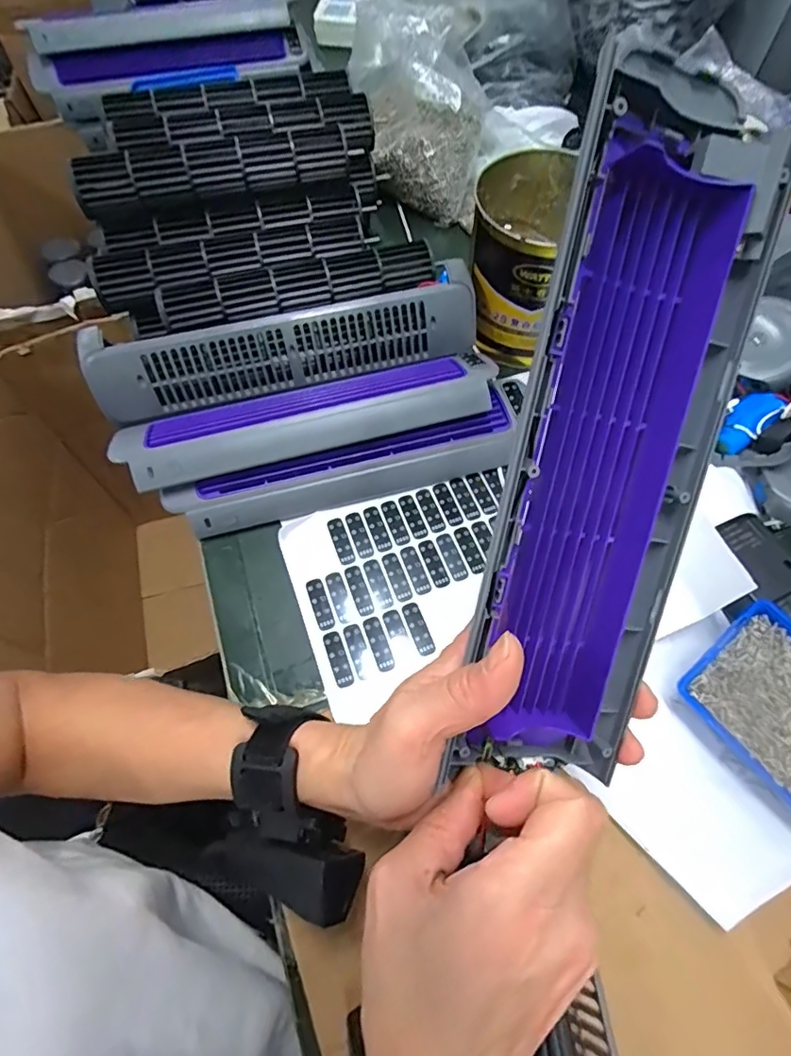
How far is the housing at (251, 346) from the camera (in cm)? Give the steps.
Opposite edges: (84, 379), (474, 303)
True size ≈ 31.3 cm
Apparent size = √((474 − 84)² + (379 − 303)²) = 397 px
Focal length ≈ 530 px
Distance from the camera = focal length × true size / apparent size = 530 × 31.3 / 397 = 41.8 cm
